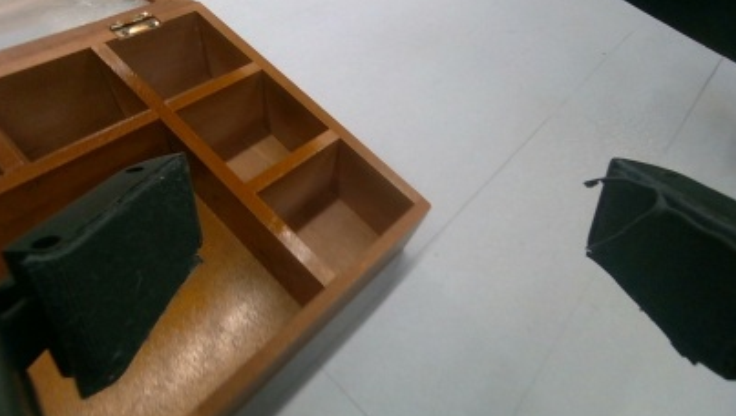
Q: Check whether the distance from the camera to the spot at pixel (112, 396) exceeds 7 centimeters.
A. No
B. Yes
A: B
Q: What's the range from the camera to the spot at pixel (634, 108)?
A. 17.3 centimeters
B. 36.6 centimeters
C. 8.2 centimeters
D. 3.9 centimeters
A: B
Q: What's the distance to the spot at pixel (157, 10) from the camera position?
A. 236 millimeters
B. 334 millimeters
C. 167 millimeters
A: A
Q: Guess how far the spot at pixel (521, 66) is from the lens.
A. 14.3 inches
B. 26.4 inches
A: A
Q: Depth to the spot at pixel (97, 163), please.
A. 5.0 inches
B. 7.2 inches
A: B
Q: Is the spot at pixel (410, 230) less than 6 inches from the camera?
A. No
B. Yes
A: A
